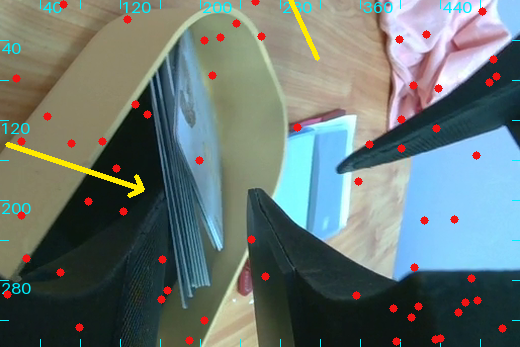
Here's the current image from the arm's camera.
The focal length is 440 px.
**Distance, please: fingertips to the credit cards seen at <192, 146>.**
1.8cm

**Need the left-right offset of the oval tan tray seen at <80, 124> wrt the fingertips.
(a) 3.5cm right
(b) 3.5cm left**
(b)

